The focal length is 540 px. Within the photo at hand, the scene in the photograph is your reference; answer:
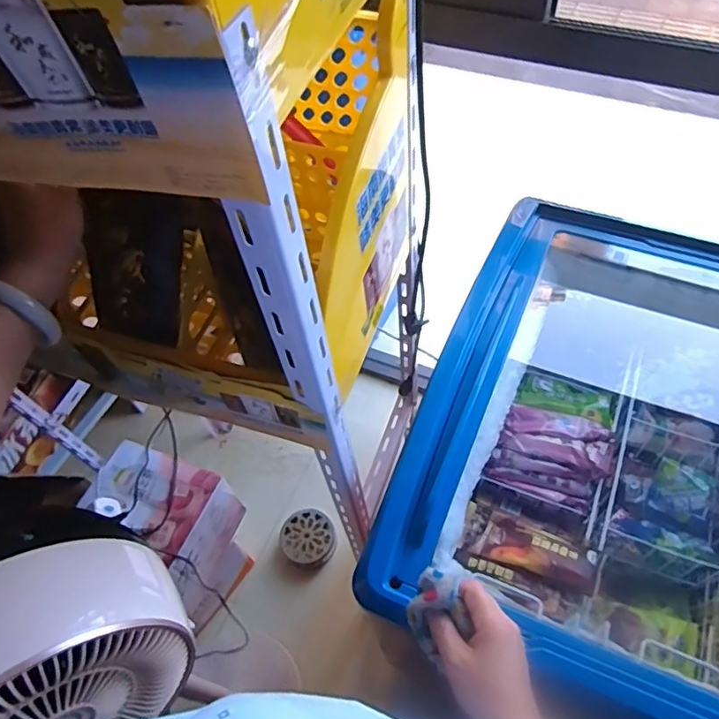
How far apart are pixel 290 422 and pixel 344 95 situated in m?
0.36

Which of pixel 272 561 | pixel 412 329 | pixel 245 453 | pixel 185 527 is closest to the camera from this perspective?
pixel 412 329

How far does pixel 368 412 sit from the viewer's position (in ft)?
5.45

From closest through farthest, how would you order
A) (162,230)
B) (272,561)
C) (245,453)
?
(162,230) < (272,561) < (245,453)

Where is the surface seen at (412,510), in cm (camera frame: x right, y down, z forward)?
(6.6, 18.4, 65.3)

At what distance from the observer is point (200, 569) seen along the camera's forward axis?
1.17 meters

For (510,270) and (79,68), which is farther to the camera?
(510,270)

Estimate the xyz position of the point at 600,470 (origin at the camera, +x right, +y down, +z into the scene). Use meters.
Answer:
(0.353, 0.163, 0.772)

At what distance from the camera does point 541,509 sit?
0.80 metres

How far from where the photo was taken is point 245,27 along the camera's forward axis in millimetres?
270

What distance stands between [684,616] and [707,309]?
0.46 metres

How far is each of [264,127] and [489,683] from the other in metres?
0.43

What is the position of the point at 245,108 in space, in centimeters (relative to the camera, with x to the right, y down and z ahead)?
(-5.7, -12.7, 28.5)

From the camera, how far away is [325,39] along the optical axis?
1.171 ft

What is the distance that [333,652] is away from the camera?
4.219 ft

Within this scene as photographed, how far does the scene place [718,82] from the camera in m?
0.78

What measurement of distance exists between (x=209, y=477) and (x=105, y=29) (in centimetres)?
98.5

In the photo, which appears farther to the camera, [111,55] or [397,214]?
[397,214]

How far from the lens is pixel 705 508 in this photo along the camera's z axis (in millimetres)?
790

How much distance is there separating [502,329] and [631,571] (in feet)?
1.50

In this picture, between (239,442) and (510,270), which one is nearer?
(510,270)

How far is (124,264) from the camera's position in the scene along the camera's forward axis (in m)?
0.56

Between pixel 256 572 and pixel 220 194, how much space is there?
128.4cm
